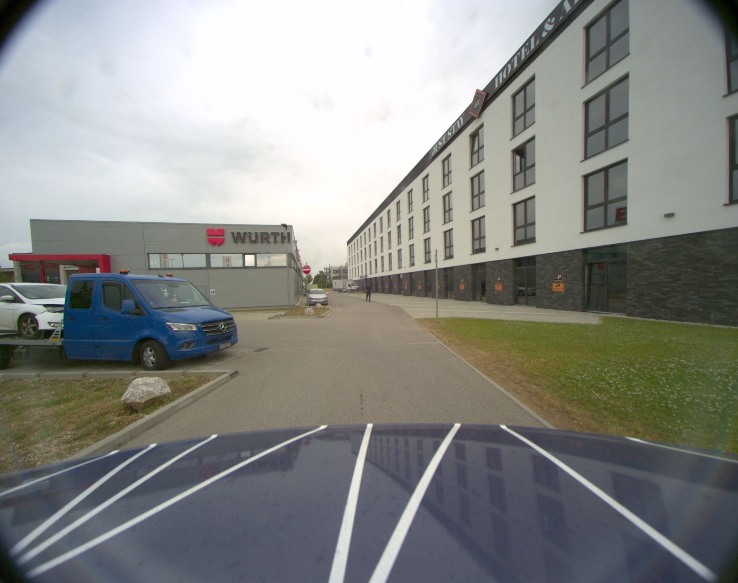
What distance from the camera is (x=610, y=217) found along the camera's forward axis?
10842 mm

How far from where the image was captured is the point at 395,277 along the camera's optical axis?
37017 mm

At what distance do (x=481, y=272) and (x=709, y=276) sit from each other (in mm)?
11040

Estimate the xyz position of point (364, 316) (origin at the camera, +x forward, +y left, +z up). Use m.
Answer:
(14.47, 0.33, -1.22)

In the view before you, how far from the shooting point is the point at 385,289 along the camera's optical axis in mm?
41727

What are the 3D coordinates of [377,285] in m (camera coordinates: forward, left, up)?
(47.55, -1.31, 1.67)

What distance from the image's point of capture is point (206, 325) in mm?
6030

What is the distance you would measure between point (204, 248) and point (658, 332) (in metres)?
24.5

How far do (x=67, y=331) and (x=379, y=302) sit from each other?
808 inches

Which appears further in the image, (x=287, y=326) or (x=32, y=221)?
(x=32, y=221)

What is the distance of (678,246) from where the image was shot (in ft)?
28.4

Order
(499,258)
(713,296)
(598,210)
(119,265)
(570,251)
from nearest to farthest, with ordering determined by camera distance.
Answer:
1. (713,296)
2. (598,210)
3. (570,251)
4. (499,258)
5. (119,265)

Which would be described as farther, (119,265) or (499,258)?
(119,265)

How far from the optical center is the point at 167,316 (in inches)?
229

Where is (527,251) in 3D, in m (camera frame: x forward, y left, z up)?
(14.55, -8.84, 2.42)

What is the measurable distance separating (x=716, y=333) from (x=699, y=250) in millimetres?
2717

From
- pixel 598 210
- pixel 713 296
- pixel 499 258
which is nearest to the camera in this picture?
pixel 713 296

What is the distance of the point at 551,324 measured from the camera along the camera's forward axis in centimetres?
996

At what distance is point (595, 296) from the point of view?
11.6 meters

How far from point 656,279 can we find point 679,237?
58.6 inches

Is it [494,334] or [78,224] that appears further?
[78,224]

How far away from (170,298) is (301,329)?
193 inches

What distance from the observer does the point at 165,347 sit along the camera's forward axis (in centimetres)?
544
